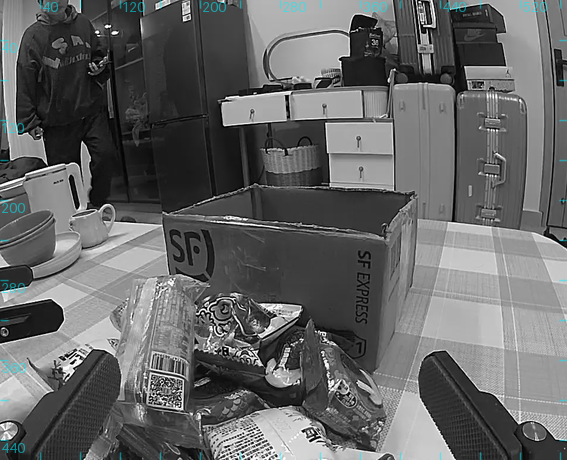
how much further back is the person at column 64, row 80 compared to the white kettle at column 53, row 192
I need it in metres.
Approximately 0.42 m.
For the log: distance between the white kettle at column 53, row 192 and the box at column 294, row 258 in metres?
Approximately 0.93 m.
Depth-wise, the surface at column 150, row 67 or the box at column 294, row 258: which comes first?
The box at column 294, row 258.
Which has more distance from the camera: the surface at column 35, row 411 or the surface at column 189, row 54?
The surface at column 189, row 54.
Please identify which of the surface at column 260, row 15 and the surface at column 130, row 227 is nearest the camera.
The surface at column 130, row 227.
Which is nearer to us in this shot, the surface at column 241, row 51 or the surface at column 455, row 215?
The surface at column 455, row 215.
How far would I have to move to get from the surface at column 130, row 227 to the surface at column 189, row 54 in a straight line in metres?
Approximately 1.43 m.
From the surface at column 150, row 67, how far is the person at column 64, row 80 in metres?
Approximately 0.92 m.
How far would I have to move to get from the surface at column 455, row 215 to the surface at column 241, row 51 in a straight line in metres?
Approximately 1.71 m.
